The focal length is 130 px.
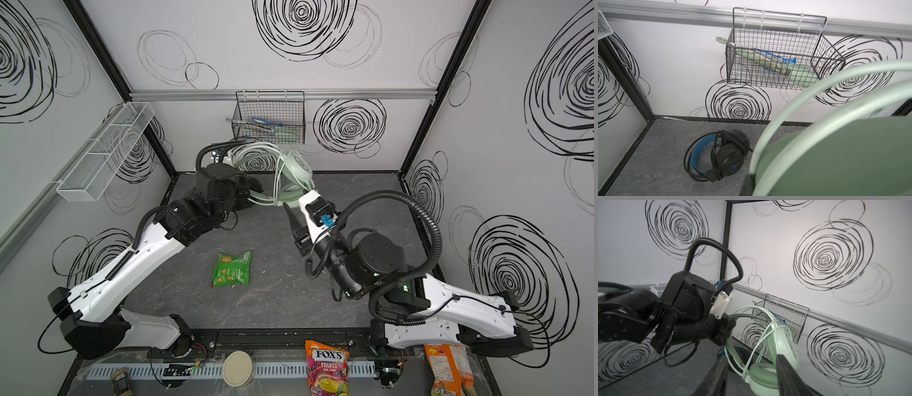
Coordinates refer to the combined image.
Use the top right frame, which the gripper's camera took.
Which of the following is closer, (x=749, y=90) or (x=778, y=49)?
(x=778, y=49)

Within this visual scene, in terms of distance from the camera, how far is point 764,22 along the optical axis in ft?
1.266

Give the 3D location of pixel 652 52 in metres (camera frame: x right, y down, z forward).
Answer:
(-0.372, -0.153, 0.492)

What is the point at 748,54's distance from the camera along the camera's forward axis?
28.7 centimetres

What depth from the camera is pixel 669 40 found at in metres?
0.464

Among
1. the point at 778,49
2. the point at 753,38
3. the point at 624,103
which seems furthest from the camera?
the point at 624,103

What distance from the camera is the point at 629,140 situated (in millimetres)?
547

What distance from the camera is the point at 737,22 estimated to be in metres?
0.383

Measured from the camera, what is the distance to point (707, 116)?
669mm

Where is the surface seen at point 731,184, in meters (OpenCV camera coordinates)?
(-0.077, 0.275, 0.436)

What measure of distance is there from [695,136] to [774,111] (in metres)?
0.374

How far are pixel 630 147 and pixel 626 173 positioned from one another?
15.0cm

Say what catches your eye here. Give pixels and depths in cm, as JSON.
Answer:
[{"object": "black headset", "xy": [723, 156], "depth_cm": 40.9}]

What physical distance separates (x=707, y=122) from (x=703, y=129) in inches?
1.53

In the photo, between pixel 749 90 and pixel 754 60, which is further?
pixel 749 90

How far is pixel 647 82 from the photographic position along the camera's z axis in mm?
568

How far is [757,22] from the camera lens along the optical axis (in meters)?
0.384

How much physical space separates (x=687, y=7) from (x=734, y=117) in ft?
1.482
